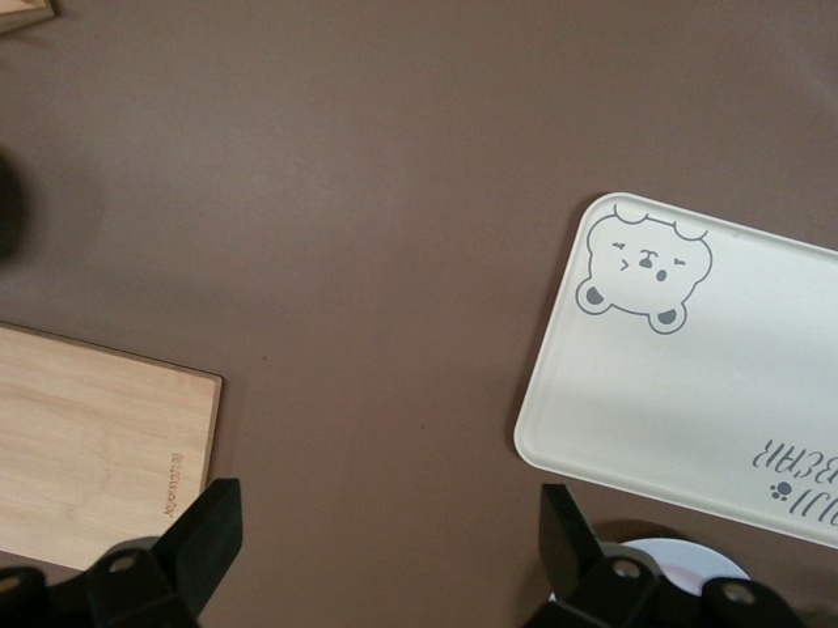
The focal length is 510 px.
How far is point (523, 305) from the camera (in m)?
0.473
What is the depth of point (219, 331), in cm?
49.0
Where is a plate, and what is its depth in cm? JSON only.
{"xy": [668, 556], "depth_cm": 47.8}
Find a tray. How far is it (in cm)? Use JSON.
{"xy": [681, 380], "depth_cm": 47.5}
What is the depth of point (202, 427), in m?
0.493
